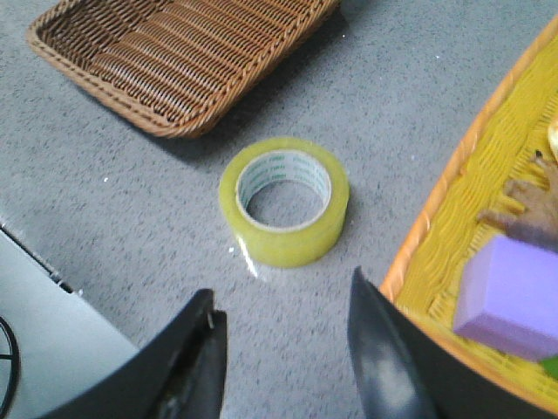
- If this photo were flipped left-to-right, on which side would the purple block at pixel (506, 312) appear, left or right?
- left
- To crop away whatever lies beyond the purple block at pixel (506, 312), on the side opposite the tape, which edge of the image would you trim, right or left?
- right
